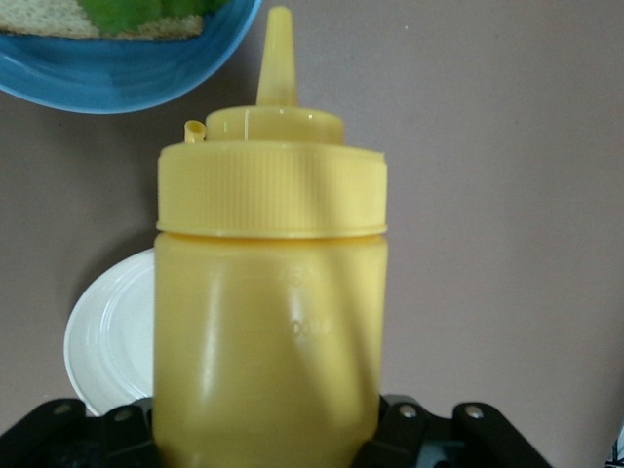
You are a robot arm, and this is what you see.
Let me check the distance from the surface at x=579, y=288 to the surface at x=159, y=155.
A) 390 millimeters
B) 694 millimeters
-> A
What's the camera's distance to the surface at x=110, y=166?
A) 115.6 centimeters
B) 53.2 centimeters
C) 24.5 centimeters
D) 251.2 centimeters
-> C
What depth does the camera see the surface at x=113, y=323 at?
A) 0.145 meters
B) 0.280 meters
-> B
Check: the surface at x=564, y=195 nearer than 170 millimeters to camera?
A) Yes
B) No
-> B
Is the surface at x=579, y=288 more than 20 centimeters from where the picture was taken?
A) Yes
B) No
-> A
